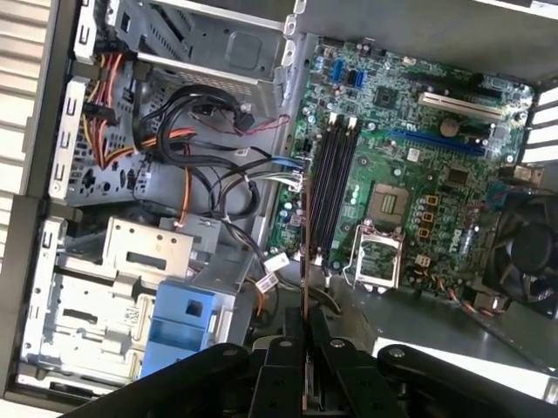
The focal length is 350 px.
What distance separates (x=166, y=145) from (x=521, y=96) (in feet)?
1.215

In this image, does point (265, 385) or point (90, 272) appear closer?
point (265, 385)

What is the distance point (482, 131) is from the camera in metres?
0.363

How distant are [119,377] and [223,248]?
16.2 centimetres

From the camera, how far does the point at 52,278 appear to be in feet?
0.788

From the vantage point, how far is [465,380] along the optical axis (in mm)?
92

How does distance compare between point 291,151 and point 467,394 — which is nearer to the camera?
point 467,394

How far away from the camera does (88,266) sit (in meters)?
0.242

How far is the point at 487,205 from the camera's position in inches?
14.91

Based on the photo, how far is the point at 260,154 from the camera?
38.5cm

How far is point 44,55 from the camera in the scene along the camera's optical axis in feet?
0.711

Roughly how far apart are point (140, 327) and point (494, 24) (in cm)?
36.5

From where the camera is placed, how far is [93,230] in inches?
10.59

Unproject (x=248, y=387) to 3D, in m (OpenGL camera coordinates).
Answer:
(-0.009, -0.054, -0.106)

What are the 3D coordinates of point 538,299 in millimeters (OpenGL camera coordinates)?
(204, -68, -268)

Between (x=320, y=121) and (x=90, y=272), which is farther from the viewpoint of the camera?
(x=320, y=121)

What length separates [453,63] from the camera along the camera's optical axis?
35.9cm

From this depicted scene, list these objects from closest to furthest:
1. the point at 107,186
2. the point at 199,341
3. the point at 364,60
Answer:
the point at 199,341 < the point at 107,186 < the point at 364,60

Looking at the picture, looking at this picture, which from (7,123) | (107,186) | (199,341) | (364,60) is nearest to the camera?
(199,341)

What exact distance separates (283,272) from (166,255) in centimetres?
17.5

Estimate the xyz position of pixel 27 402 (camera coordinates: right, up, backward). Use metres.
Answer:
(-0.177, -0.133, -0.239)

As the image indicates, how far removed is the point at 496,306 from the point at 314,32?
338mm

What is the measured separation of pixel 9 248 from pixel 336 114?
299 millimetres
